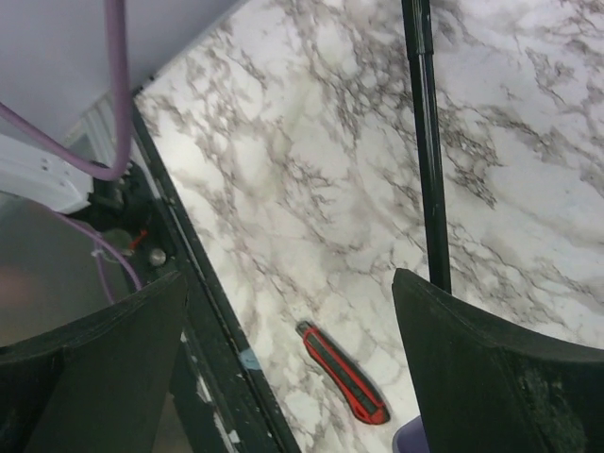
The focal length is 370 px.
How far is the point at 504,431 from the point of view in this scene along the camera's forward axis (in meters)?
0.069

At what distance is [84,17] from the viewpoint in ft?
2.004

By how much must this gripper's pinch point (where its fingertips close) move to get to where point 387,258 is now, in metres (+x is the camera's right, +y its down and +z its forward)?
(0.116, 0.020, 0.344)

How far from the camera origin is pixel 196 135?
2.128ft

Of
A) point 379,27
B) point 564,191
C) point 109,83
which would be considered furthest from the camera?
point 109,83

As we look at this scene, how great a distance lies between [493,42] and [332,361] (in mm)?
480

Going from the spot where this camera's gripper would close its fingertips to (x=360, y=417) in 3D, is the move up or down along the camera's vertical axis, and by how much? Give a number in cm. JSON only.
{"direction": "down", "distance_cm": 21.1}

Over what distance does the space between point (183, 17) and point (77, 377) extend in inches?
30.37

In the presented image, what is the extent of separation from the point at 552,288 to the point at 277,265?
348mm

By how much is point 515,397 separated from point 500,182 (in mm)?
462

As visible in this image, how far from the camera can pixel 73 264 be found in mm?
685

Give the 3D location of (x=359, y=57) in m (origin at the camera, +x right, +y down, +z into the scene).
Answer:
(0.084, -0.264, 0.568)

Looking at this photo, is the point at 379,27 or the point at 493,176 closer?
the point at 493,176

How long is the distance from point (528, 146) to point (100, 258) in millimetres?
697

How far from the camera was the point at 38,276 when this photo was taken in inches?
28.02

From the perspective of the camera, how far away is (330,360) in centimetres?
47.6

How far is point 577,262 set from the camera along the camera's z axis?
1.374ft

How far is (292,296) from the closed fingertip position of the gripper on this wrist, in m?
0.388

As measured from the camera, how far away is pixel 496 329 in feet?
0.274

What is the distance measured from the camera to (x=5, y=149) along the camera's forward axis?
0.406 metres

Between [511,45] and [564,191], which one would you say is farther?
[511,45]

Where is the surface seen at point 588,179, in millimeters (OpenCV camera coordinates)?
(334, -57, 431)

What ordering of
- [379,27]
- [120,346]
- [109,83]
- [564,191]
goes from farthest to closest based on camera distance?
[109,83]
[379,27]
[564,191]
[120,346]

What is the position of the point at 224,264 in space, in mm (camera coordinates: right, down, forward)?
(-125, 56, 577)

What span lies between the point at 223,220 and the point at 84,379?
1.716 ft

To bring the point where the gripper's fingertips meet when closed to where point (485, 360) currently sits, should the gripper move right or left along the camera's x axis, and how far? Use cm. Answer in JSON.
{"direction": "right", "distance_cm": 4.3}

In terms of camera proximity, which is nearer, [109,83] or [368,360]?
[368,360]
